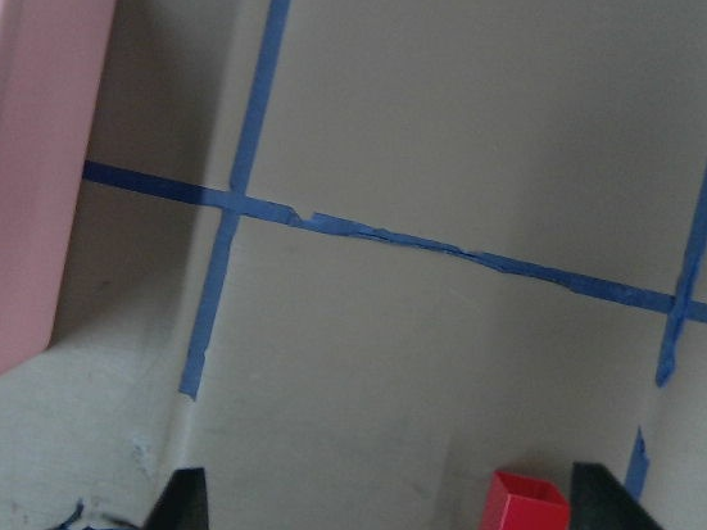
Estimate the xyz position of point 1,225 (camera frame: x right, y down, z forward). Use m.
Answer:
(-0.148, -0.017, 0.248)

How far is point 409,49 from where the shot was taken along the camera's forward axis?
11.50 inches

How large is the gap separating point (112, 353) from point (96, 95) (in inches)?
5.09

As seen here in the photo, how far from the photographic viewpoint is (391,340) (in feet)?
0.994

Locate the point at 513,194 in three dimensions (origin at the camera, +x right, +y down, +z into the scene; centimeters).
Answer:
(8.0, -3.5, 29.9)

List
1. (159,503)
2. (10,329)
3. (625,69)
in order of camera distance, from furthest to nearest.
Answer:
(625,69) → (10,329) → (159,503)

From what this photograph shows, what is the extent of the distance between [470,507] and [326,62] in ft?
0.784

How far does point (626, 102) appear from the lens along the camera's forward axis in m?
0.296

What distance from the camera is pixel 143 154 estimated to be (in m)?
0.293

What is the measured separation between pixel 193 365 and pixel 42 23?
0.169 m

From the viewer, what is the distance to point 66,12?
257mm

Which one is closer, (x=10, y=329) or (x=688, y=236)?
(x=10, y=329)

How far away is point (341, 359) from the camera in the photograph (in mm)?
303

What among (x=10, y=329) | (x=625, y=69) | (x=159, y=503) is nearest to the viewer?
(x=159, y=503)

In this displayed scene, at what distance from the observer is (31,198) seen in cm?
26.1

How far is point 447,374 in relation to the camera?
305 mm

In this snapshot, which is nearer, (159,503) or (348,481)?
(159,503)

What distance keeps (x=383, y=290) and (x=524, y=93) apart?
12.1 centimetres

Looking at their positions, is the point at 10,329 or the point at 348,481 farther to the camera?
the point at 348,481

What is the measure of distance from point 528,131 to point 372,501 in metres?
0.205

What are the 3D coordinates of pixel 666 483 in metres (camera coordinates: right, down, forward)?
(0.164, 0.114, 0.311)

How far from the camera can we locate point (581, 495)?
0.455 feet

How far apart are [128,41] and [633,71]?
0.818 feet
